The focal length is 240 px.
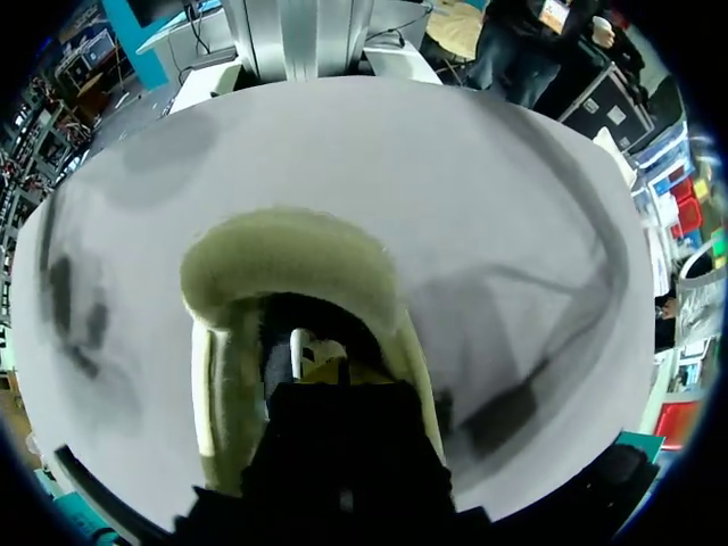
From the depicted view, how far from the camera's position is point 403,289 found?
0.524 feet

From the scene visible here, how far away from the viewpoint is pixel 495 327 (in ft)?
0.53

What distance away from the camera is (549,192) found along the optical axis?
200 millimetres

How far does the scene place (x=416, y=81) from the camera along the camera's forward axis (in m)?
0.21

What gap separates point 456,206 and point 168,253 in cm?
23.4

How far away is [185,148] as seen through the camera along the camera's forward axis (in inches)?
6.64

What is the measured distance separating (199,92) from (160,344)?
2.288ft

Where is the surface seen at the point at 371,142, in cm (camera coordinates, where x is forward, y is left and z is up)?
(18.4, -1.3, 11.0)

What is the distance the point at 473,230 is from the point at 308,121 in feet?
0.56

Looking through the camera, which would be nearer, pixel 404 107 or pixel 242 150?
pixel 242 150

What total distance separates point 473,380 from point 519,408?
0.07 meters

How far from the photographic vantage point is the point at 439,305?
0.525 feet

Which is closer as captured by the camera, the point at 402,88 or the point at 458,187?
the point at 458,187

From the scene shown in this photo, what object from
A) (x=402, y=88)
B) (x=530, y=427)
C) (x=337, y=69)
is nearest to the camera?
(x=530, y=427)

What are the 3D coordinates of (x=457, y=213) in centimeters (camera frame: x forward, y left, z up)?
(17.7, -8.2, 4.7)

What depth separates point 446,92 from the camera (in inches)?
8.47

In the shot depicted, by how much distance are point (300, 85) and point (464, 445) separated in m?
0.37

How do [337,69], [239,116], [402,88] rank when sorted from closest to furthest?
1. [239,116]
2. [402,88]
3. [337,69]

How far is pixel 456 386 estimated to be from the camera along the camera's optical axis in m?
0.15

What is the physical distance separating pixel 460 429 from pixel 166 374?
0.744 feet

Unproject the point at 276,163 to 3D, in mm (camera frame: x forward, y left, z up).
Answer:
(172, 63, 87)

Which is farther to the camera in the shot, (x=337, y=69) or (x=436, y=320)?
(x=337, y=69)

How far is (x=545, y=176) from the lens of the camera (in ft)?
0.67
